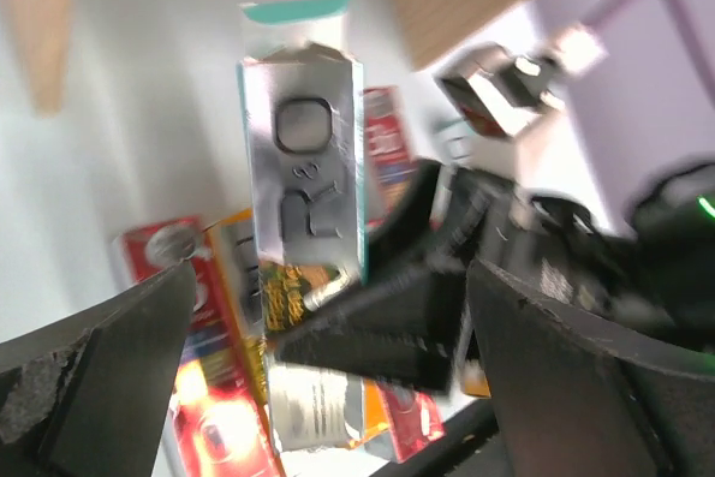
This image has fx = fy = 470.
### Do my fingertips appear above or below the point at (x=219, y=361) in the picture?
In the picture, the fingertips are above the point at (x=219, y=361).

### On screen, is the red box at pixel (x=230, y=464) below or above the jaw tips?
The red box at pixel (x=230, y=464) appears below the jaw tips in the camera image.

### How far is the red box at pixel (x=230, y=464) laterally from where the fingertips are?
Probably 67 millimeters left.

